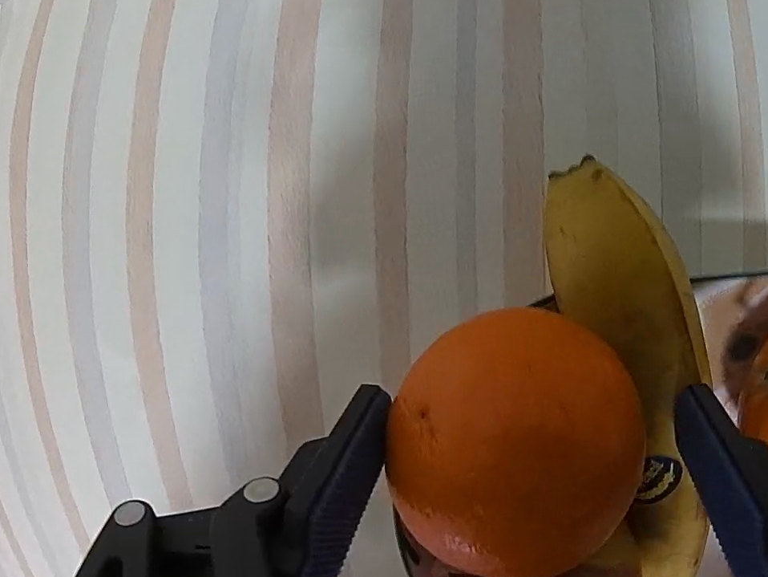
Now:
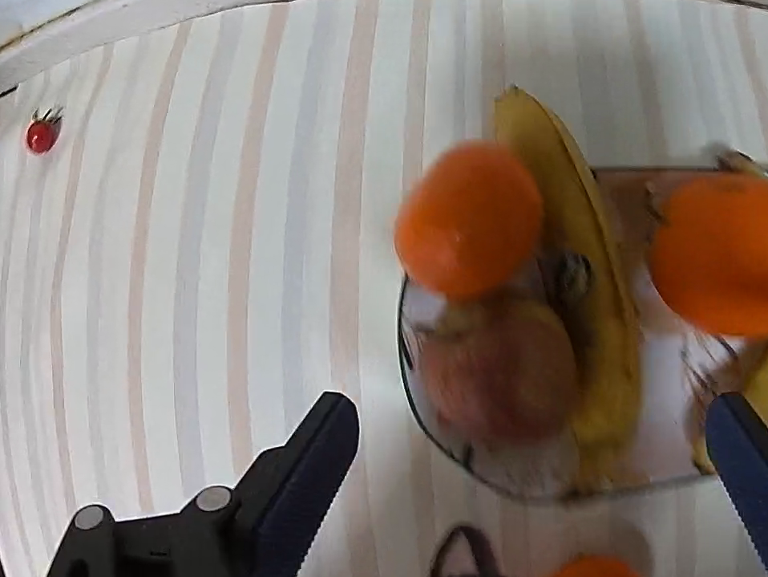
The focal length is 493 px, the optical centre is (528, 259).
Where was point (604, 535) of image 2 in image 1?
out of view
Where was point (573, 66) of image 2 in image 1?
[648, 61]
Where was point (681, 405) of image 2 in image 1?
hidden
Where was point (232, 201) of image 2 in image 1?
[126, 283]
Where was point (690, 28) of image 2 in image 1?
out of view
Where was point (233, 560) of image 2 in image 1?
on the gripper
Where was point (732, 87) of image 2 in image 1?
out of view
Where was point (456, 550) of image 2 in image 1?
out of view
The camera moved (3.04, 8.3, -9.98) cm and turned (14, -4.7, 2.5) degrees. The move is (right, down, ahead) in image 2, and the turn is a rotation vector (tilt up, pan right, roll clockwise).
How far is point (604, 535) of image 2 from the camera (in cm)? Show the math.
Match in image 1: out of view, so can't triangulate
Depth ≈ 22.9 cm
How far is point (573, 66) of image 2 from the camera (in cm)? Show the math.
Match in image 1: (648, 61)
Lens distortion: too large to triangulate
Depth ≈ 28.1 cm
